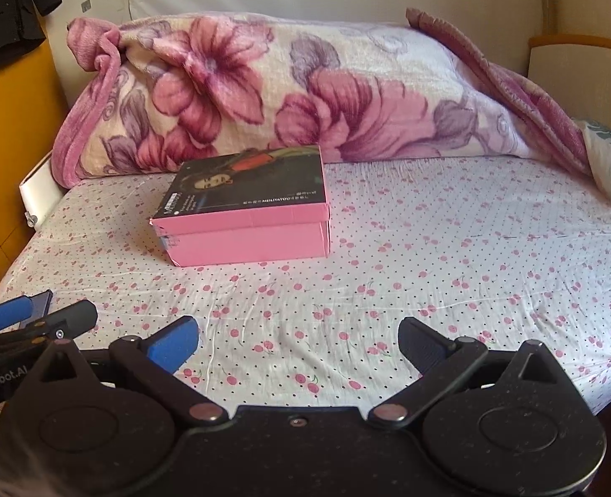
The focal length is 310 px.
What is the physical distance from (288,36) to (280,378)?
2.380ft

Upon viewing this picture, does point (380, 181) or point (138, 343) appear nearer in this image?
point (138, 343)

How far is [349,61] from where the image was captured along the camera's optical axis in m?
0.623

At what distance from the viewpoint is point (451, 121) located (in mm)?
614

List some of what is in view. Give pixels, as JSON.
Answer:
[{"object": "yellow cabinet", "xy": [0, 145]}]

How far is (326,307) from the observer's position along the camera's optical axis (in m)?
0.418

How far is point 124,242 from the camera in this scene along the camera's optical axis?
555mm

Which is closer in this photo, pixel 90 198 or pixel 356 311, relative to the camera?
pixel 356 311

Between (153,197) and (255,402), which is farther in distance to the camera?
(153,197)

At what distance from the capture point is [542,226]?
498mm

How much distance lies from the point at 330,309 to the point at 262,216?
0.522 ft

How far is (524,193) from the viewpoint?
581 mm

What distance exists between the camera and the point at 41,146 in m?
0.904

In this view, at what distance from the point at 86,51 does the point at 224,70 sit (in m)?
0.533

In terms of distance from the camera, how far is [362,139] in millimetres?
661

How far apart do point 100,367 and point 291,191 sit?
0.398 meters

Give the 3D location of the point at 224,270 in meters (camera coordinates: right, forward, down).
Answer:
(-0.128, 0.483, 0.034)

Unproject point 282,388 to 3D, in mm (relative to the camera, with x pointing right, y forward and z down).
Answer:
(-26, 338, 164)
